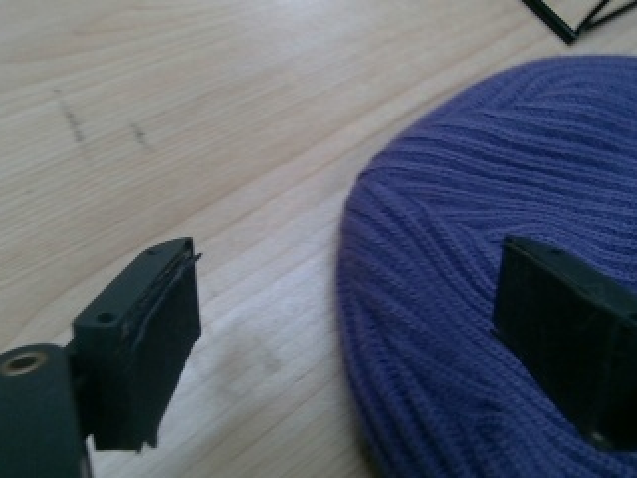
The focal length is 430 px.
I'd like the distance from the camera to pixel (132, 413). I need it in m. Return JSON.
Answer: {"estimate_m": 0.066}
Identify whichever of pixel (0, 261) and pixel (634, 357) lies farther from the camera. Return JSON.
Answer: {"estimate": "pixel (0, 261)"}
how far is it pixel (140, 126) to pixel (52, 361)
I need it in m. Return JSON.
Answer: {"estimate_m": 0.129}
